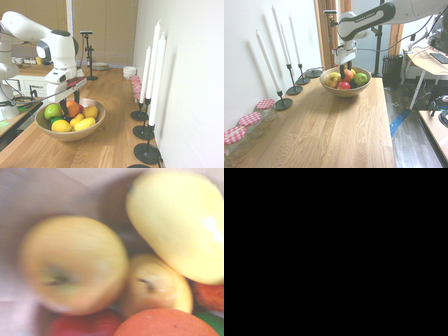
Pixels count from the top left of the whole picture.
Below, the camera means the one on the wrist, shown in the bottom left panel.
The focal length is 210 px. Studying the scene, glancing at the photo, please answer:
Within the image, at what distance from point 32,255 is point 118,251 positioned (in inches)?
2.73

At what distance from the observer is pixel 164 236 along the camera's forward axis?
0.540 feet

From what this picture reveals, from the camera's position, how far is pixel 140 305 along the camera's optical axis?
18.2 centimetres

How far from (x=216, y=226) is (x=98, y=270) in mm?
92

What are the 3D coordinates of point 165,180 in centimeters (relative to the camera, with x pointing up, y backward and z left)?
(5.3, -16.3, -4.0)

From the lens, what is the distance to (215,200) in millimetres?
160

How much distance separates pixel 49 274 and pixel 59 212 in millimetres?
55

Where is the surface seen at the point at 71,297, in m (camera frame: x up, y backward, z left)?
(-0.038, -0.168, 0.033)

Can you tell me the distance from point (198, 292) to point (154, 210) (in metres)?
0.11

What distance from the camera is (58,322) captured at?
0.645 ft

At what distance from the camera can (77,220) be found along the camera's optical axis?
17.3cm

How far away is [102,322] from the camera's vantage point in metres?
0.19

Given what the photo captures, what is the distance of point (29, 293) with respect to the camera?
0.21 metres

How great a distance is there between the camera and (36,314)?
0.21m
